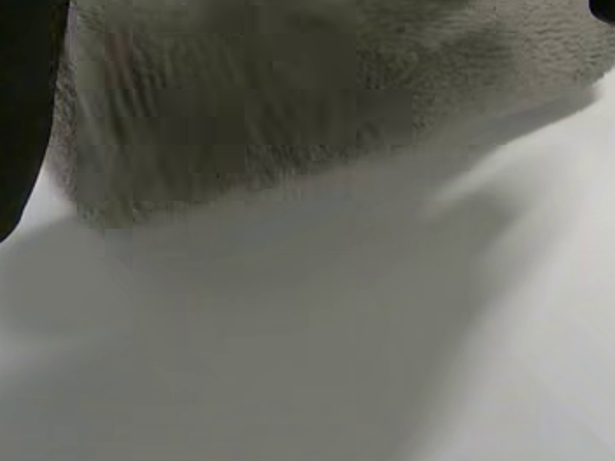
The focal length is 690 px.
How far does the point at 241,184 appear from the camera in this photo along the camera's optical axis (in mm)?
287

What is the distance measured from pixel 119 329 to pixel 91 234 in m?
0.039

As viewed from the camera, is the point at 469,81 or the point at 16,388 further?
the point at 469,81

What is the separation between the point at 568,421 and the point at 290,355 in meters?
0.112

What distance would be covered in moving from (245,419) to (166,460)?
1.08 inches

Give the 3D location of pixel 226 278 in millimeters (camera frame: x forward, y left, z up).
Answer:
(261, 30, -17)

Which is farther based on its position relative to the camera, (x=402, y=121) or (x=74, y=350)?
(x=402, y=121)

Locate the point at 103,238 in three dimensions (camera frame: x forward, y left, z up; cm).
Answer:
(25.7, 7.4, -0.2)

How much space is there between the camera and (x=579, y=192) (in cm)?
34.6

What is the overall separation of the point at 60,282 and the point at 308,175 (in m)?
0.110

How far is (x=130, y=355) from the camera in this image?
23.5 centimetres

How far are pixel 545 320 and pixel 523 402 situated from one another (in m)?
0.042

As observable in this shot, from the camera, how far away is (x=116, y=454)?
0.217 m

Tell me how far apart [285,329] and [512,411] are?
0.092 metres

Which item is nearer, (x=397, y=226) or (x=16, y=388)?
(x=16, y=388)

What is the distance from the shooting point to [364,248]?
286 millimetres

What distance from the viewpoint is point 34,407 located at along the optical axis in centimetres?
21.8

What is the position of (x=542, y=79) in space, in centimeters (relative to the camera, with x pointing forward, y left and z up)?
(37.8, -13.4, 8.6)

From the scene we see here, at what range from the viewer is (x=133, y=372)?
0.760ft

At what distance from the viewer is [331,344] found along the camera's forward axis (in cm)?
25.7

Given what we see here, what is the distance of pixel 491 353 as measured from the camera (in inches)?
10.82
